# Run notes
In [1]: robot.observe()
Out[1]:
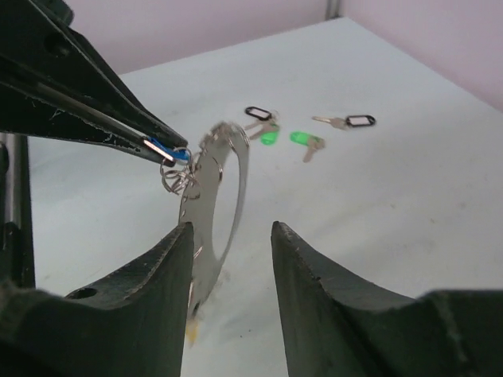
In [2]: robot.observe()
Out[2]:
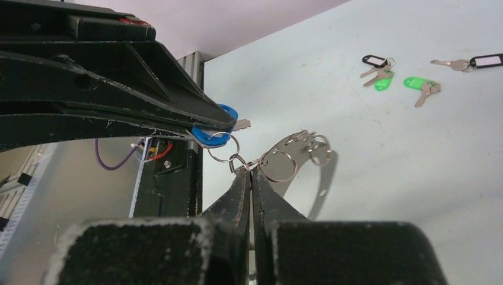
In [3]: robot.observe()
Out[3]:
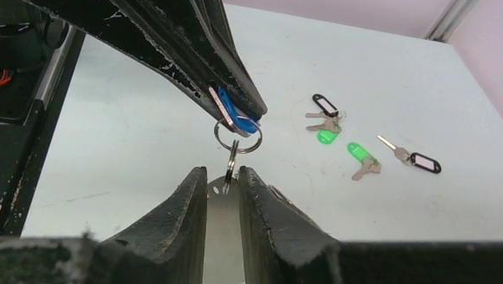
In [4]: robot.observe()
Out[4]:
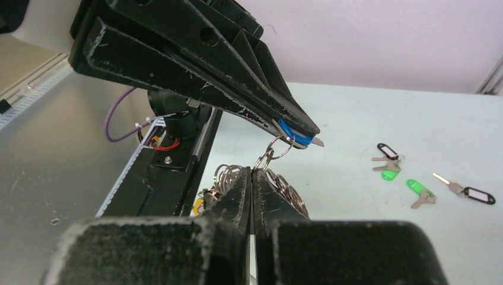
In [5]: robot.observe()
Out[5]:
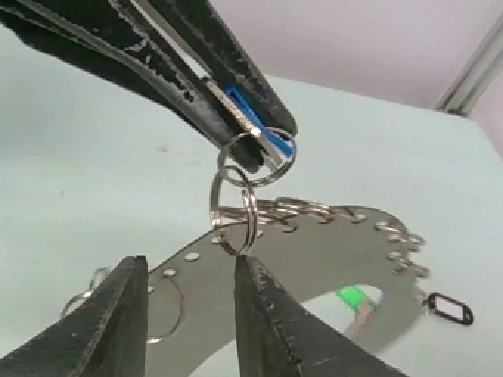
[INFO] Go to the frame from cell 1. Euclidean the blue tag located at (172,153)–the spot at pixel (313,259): 9.0 centimetres.
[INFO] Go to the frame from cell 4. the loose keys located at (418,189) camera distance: 45.0 centimetres.
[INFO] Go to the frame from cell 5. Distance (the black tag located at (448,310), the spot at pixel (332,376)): 53.4 centimetres.
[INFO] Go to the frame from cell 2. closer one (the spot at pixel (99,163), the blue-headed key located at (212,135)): The blue-headed key located at (212,135).
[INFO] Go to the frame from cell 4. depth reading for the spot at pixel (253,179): 12.3 centimetres.
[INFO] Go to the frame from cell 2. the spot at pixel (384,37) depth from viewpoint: 49.5 centimetres.
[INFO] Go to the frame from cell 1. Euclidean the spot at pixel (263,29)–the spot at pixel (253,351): 71.0 centimetres.
